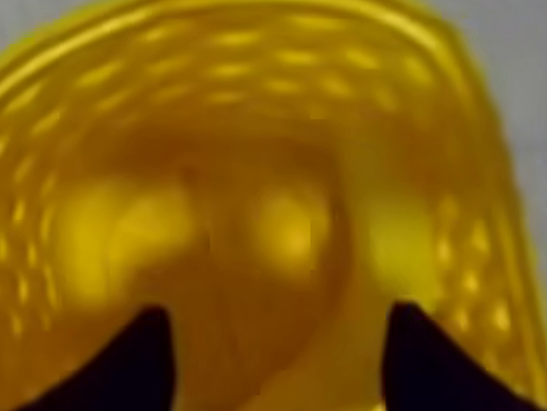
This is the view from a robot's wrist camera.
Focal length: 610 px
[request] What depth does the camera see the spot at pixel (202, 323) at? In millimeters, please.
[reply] I'd say 258 millimeters.
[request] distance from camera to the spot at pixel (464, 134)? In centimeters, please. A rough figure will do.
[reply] 19 centimeters or so.
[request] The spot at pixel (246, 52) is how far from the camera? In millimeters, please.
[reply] I'd say 217 millimeters.
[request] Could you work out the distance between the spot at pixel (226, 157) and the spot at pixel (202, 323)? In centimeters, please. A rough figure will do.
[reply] Somewhere around 7 centimeters.
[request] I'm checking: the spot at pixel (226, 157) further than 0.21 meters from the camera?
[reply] Yes
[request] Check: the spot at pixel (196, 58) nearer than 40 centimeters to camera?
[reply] Yes
